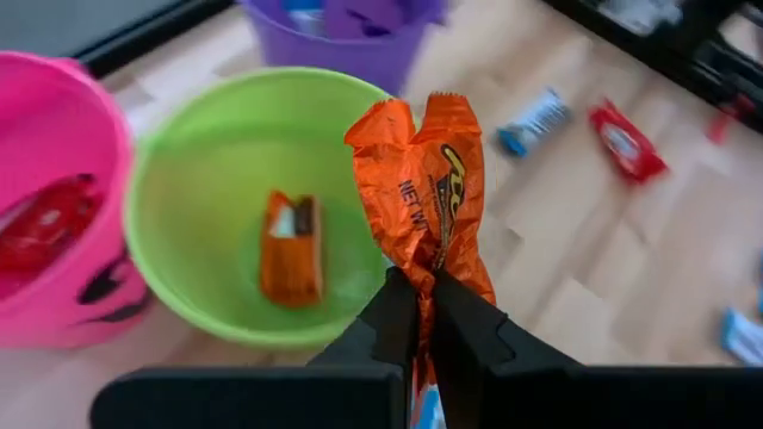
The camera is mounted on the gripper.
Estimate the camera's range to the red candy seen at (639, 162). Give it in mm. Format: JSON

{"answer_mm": 341}

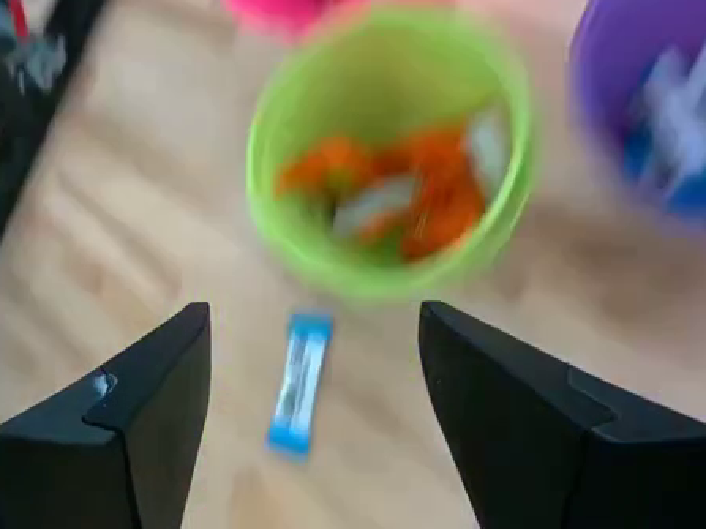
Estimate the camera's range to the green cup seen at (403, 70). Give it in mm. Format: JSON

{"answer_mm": 304}

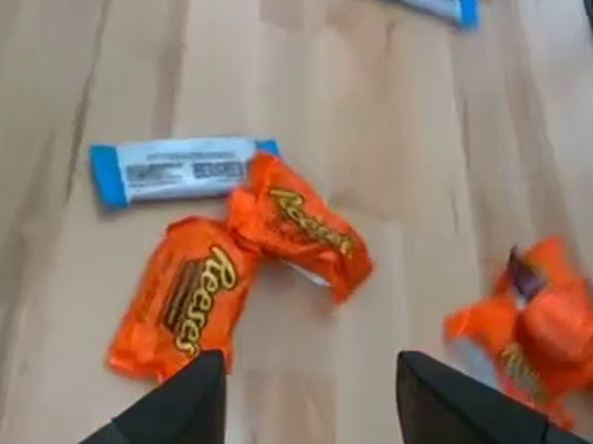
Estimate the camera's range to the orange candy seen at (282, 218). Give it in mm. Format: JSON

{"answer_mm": 263}

